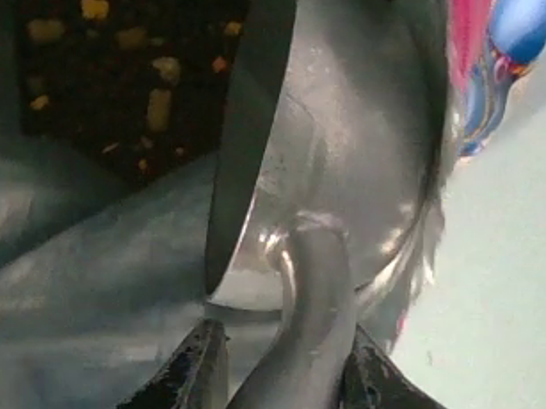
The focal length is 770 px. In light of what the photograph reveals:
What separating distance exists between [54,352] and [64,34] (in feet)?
0.68

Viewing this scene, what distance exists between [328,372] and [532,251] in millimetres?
324

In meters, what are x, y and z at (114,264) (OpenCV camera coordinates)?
(-0.042, 0.016, 0.203)

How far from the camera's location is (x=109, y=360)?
18.3cm

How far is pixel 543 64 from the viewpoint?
40.8 cm

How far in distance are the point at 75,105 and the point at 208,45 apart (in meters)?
0.07

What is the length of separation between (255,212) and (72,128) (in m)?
0.23

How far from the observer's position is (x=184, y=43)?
365 millimetres

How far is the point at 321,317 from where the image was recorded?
125 mm

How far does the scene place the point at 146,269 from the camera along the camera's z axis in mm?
201

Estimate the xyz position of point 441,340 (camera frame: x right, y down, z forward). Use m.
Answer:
(0.094, 0.076, 0.422)

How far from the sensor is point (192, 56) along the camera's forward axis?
1.199 feet

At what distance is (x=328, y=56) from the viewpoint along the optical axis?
14.9 cm

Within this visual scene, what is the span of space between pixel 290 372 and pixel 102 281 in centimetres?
9.9

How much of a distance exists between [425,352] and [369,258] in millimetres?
287

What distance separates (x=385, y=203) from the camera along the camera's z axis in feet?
0.51

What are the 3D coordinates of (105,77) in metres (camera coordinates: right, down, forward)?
(-0.078, -0.059, 0.362)

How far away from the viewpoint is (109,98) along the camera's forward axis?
36.2 centimetres
